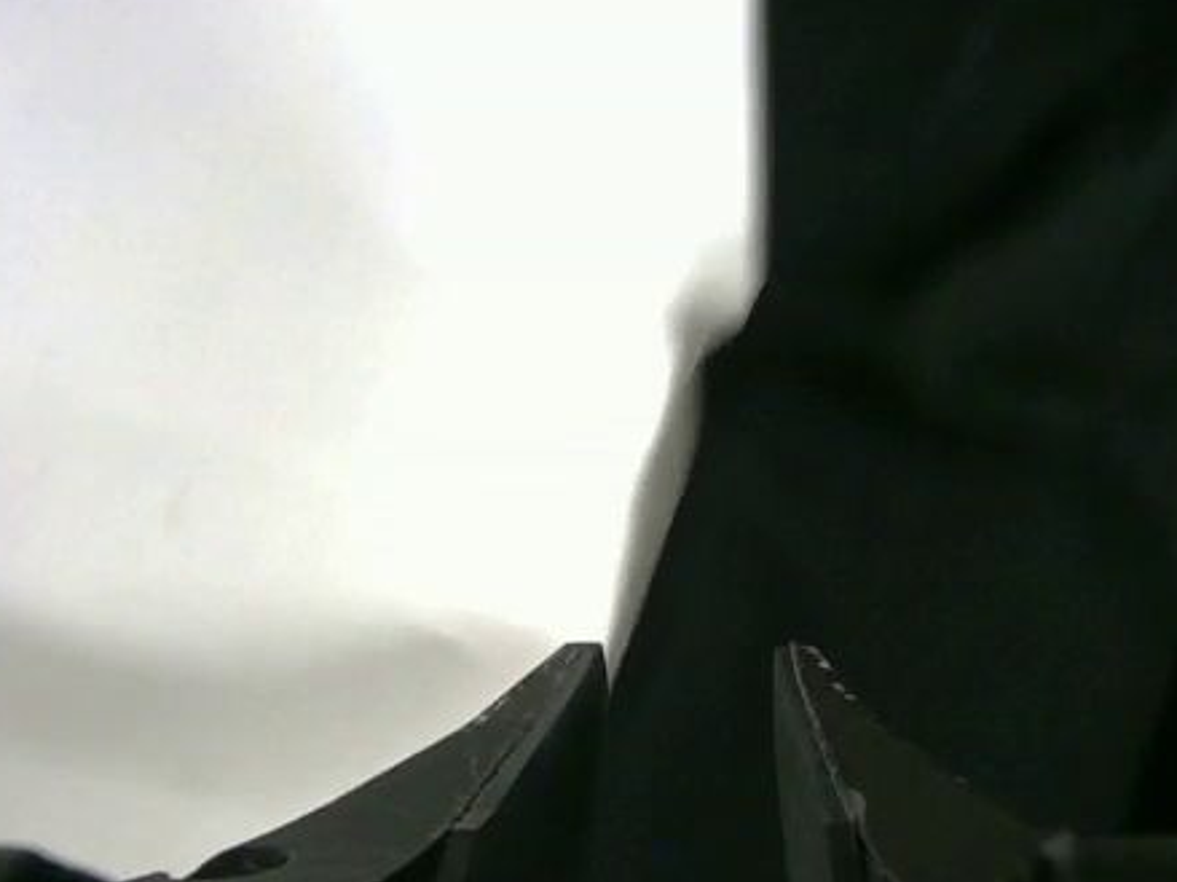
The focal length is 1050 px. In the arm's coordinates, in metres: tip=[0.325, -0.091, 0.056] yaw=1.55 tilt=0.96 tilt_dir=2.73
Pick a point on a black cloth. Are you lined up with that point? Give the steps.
Black cloth: at (1146, 416)
Spot straight below the gripper: (572, 641)
Gap right in the image ≈ 0.141 m
Gap up in the image ≈ 0.047 m
Image right, in the arm's axes = (cos(yaw), sin(yaw)) = (cos(1.55), sin(1.55)) = (0.021, 1.000)
Image up, in the arm's axes = (-sin(yaw), cos(yaw)) = (-1.000, 0.021)
Move = gap right × image right + gap up × image up = 0.141 × (0.021, 1.000) + 0.047 × (-1.000, 0.021) = (-0.044, 0.142) m
New position = tip + move = (0.325, -0.091) + (-0.044, 0.142) = (0.281, 0.051) m
Distance to move = √((-0.044)² + 0.142²) = 0.149 m
Lined up (within 0.02 m)? 0.149 ≥ 0.02, so no
